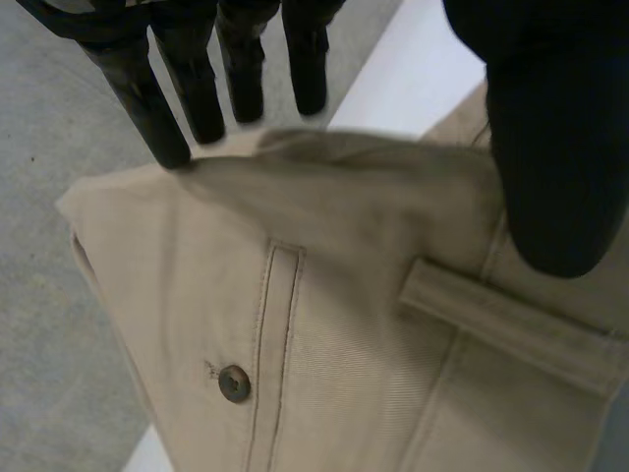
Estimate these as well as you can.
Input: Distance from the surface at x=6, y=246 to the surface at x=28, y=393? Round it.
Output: 20cm or so.
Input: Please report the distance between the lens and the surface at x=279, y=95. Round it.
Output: Close to 64cm.
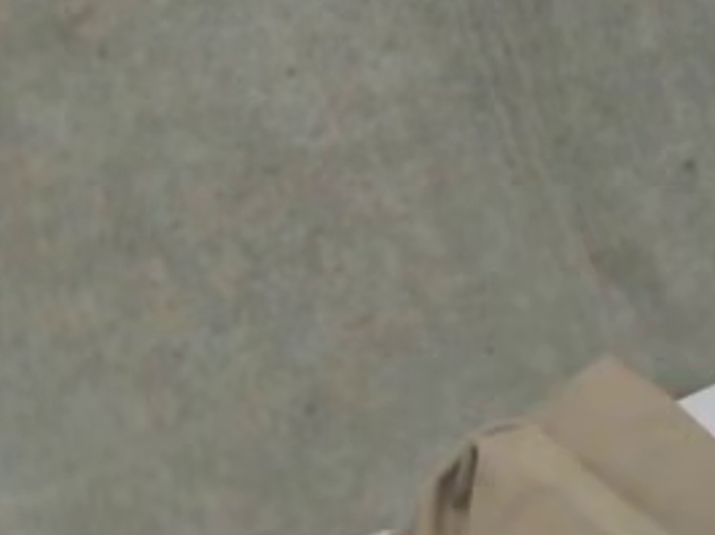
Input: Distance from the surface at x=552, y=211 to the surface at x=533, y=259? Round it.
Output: 4cm or so.
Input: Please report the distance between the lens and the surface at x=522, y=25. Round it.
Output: Close to 71cm.
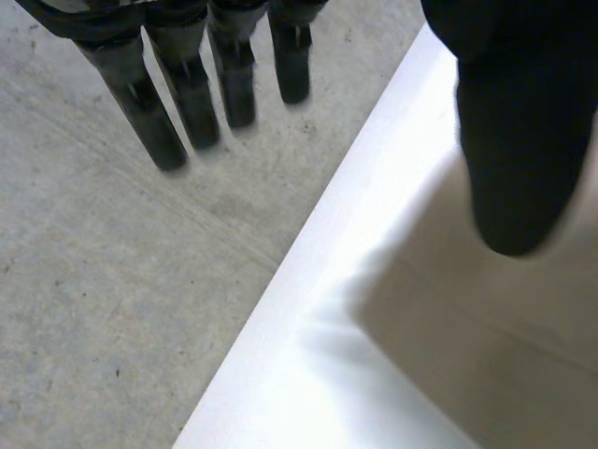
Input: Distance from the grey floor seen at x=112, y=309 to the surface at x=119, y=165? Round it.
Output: 18cm or so.
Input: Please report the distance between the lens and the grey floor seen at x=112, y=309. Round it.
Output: Close to 43cm.
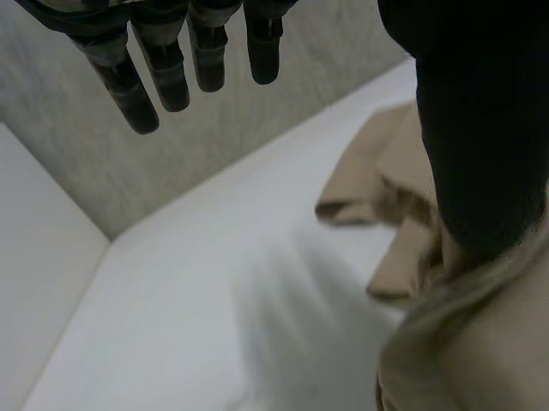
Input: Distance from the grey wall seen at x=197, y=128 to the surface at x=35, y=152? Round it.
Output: 32cm or so.
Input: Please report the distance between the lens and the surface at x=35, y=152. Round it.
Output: Close to 66cm.
